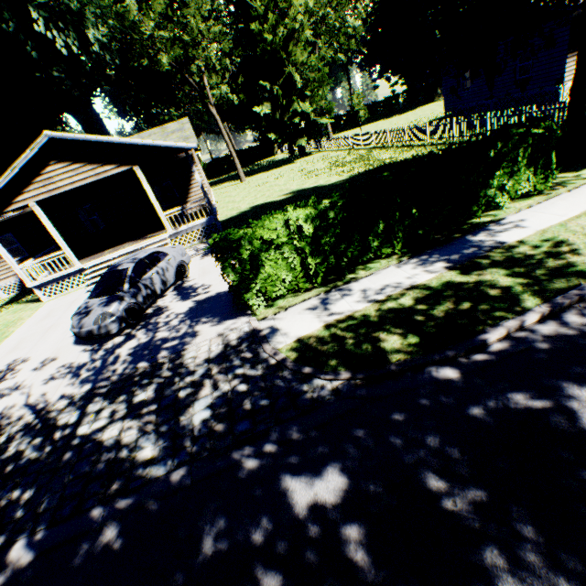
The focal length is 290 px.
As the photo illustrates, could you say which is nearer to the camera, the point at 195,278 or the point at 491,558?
the point at 491,558

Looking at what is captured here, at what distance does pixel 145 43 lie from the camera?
2641 cm

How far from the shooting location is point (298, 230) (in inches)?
278

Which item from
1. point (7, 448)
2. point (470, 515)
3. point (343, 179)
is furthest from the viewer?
point (343, 179)

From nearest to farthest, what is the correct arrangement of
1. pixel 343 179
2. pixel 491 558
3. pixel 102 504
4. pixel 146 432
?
pixel 491 558 → pixel 102 504 → pixel 146 432 → pixel 343 179

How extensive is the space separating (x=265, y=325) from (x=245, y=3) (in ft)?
129

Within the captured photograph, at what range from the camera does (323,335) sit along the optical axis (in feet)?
19.7

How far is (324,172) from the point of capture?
23.5 m

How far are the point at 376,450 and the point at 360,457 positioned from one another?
0.77 feet

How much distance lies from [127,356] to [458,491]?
7850 millimetres

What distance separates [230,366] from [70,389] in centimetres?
457

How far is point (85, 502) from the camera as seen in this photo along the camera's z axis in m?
4.45

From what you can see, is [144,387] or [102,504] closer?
[102,504]

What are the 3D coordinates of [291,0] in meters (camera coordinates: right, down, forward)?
(-0.14, -29.98, 30.03)

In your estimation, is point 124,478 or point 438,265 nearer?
point 124,478

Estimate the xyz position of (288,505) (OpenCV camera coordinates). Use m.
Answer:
(-0.05, 2.59, 3.56)

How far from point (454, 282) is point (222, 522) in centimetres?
584

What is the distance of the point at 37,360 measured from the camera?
949cm

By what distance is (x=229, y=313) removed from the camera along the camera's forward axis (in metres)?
8.23

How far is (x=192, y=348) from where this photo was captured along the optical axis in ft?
23.8

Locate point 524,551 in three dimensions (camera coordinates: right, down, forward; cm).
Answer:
(210, 235, 266)

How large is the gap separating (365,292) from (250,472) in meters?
4.41

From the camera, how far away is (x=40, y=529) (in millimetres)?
4285
